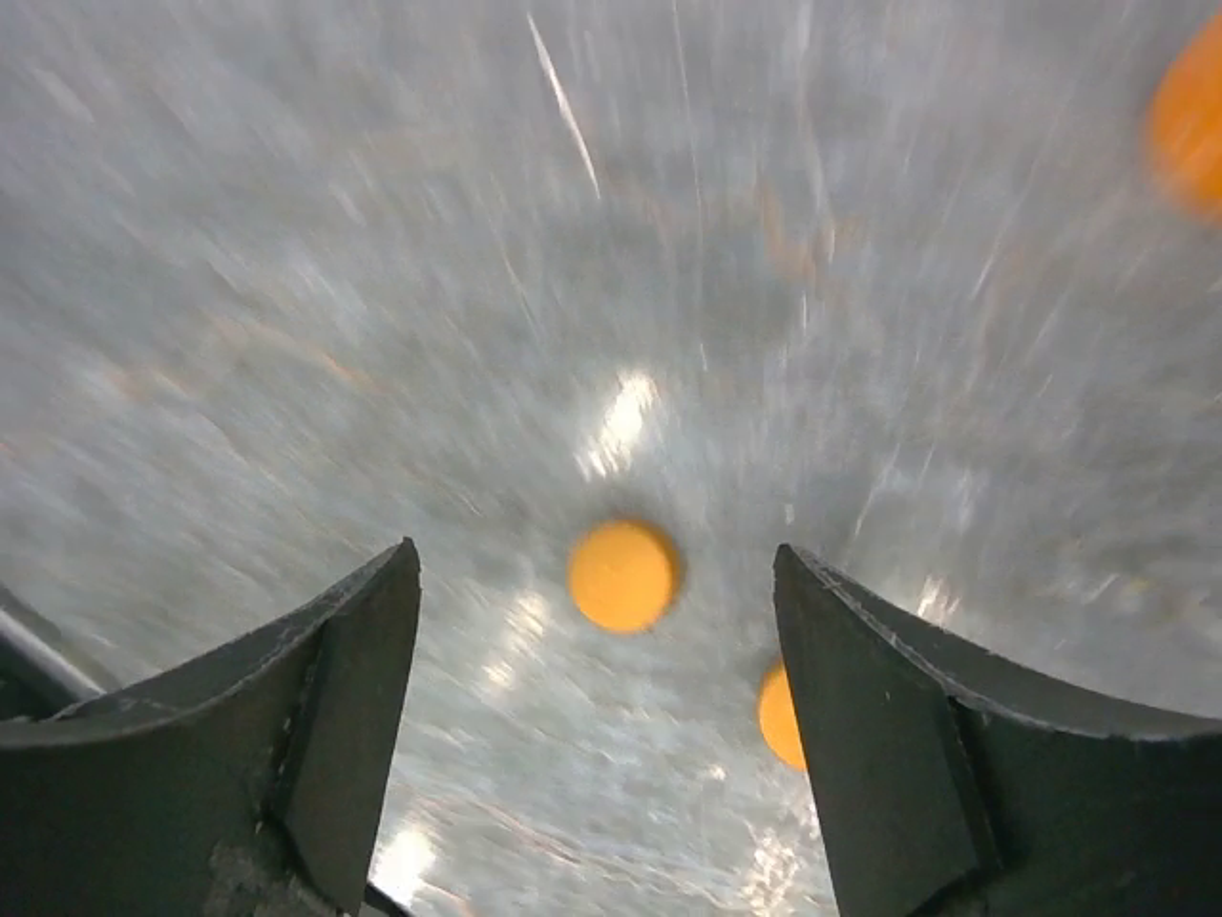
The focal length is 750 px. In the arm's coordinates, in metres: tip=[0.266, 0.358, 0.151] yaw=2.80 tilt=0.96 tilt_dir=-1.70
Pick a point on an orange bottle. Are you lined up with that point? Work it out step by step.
Orange bottle: at (1186, 113)
Spot straight below the gripper: (698, 538)
Offset right in the picture ≈ 0.143 m
Offset up in the picture ≈ 0.120 m
Picture right, in the arm's axes = (cos(yaw), sin(yaw)) = (cos(2.80), sin(2.80)) = (-0.942, 0.335)
Picture up, in the arm's axes = (-sin(yaw), cos(yaw)) = (-0.335, -0.942)
Move = offset right * picture right + offset up * picture up = 0.143 * (-0.942, 0.335) + 0.120 * (-0.335, -0.942) = (-0.175, -0.065) m
Target = tip + move = (0.266, 0.358) + (-0.175, -0.065) = (0.091, 0.293) m
Distance to move = sqrt((-0.175)^2 + (-0.065)^2) = 0.187 m
Lined up (within 0.02 m)? 0.187 >= 0.02, so no
